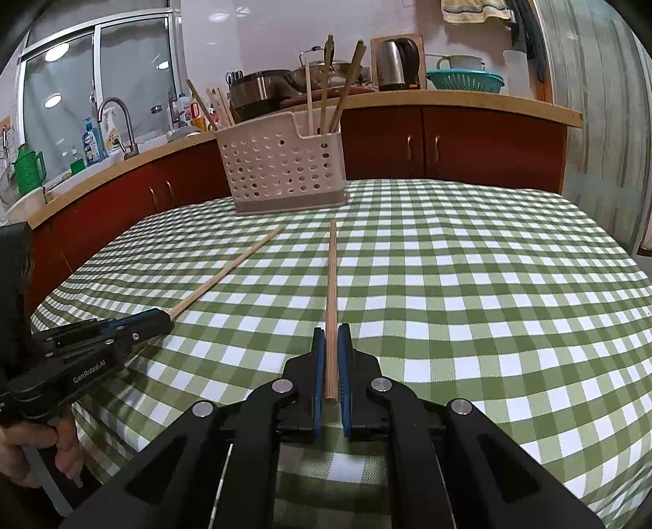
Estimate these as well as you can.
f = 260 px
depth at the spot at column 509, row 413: 8.9 cm
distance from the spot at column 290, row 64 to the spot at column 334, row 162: 135.2 cm
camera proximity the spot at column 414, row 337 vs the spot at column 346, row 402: the spot at column 346, row 402
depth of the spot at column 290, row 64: 116.9 cm
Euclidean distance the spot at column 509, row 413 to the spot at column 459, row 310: 8.3 cm
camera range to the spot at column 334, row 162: 33.2 cm
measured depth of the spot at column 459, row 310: 16.0 cm
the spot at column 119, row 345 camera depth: 11.8 cm
